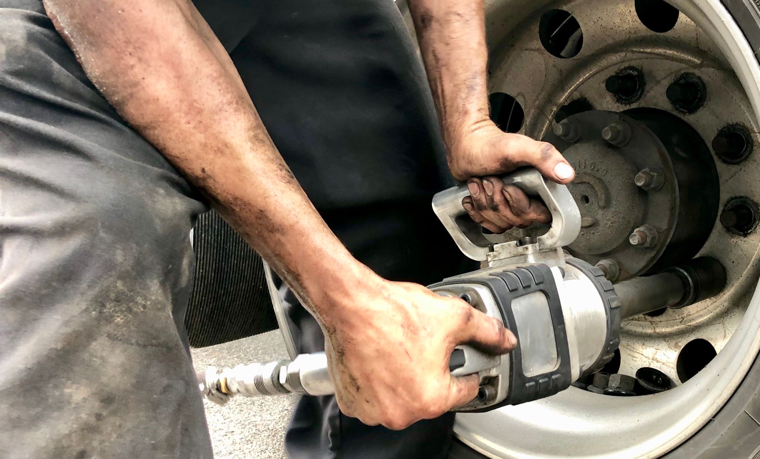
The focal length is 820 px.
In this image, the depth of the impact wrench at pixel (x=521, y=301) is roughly 0.727 m.
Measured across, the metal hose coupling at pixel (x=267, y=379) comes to 0.033 m.
